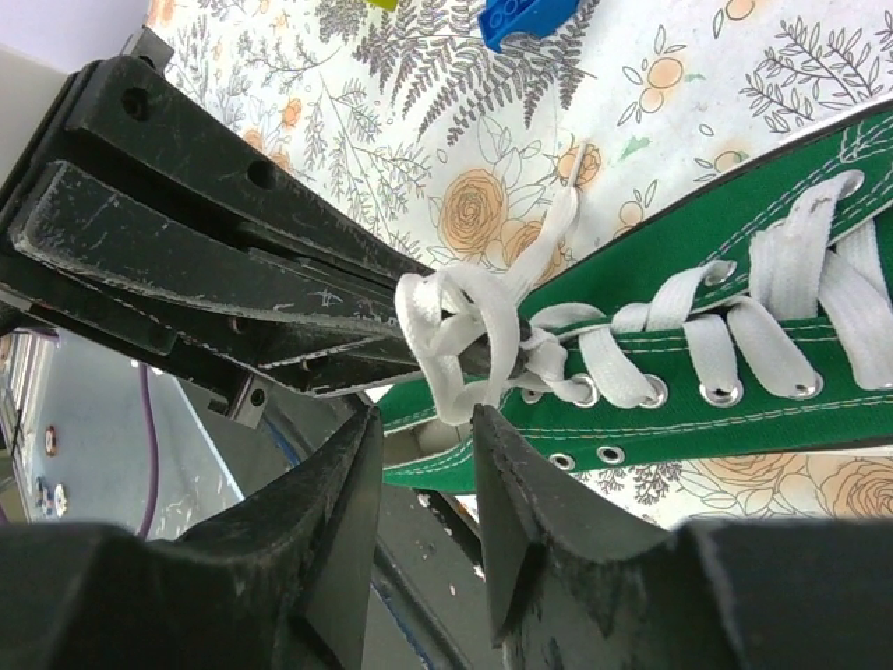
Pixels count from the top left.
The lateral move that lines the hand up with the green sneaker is 8.5 centimeters to the right.
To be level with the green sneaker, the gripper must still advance 1.2 centimeters.
